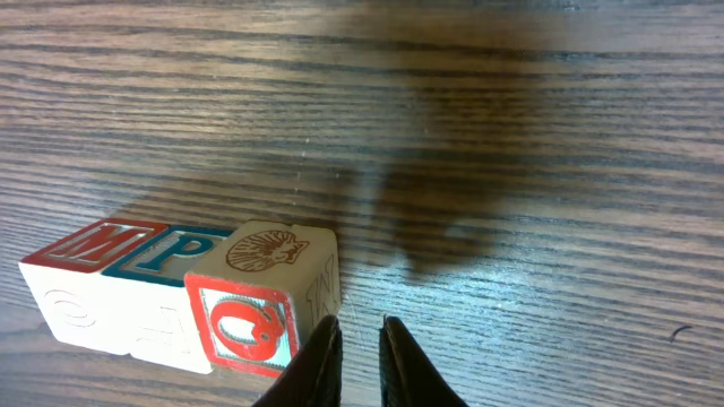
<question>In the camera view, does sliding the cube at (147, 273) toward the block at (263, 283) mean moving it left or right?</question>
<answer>right</answer>
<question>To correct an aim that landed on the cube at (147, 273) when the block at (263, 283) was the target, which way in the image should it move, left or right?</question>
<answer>right</answer>
